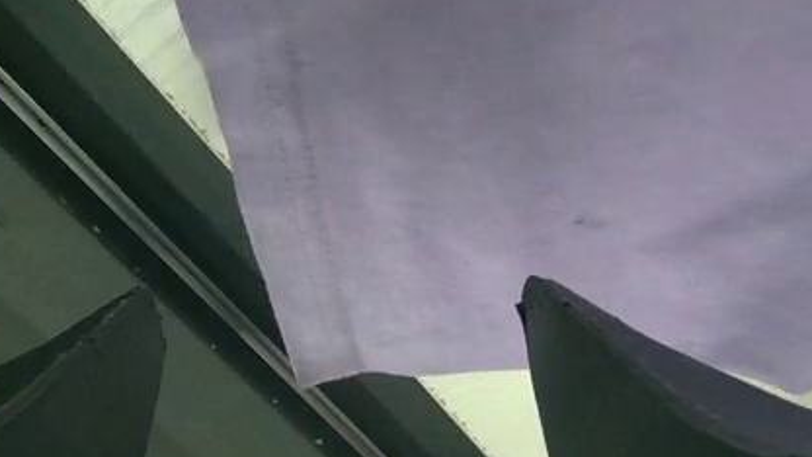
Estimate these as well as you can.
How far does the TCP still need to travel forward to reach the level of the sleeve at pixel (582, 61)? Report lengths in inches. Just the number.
1.9

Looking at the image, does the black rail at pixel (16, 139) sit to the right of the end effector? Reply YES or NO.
NO

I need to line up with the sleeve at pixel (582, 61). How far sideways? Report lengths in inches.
right by 2.1

